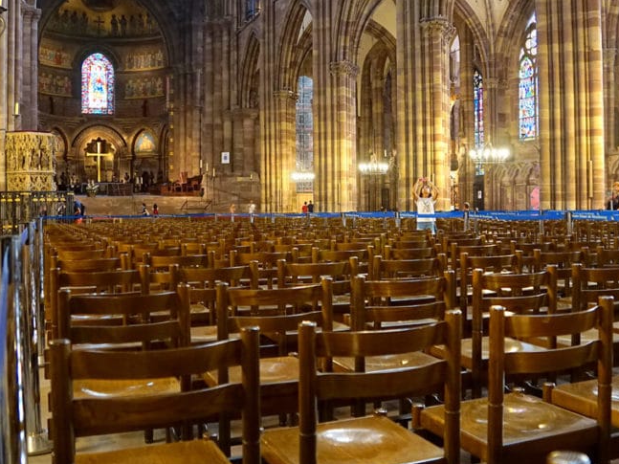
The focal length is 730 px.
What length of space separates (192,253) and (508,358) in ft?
18.9

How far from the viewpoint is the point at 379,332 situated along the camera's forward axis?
2.68 metres

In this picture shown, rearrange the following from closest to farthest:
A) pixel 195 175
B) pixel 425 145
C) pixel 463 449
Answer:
pixel 463 449
pixel 425 145
pixel 195 175

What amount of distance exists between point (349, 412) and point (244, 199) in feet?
126

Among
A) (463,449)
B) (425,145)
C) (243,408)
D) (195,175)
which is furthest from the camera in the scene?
(195,175)

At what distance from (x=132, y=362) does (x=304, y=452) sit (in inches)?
24.4

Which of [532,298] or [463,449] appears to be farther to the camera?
[532,298]

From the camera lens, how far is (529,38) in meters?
33.5

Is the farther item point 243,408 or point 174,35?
point 174,35

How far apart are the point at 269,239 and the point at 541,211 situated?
8592 mm

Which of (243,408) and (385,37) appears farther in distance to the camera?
(385,37)

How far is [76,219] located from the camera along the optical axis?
1074 inches

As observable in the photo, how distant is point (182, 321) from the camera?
3776 mm

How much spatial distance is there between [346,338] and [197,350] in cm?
56

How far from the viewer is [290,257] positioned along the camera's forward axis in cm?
747

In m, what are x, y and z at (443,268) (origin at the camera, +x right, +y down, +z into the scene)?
(1.22, 0.33, 6.57)

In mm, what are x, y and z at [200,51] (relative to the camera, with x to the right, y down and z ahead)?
(-7070, -11758, 47244)

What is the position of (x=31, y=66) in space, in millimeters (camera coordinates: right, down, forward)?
(-14316, -8539, 37864)

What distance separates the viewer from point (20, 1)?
27310 mm

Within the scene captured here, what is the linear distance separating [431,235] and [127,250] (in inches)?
183

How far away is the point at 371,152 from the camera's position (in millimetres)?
44683

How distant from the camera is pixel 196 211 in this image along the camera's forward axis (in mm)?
42978

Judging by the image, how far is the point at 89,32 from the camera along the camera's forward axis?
181 feet
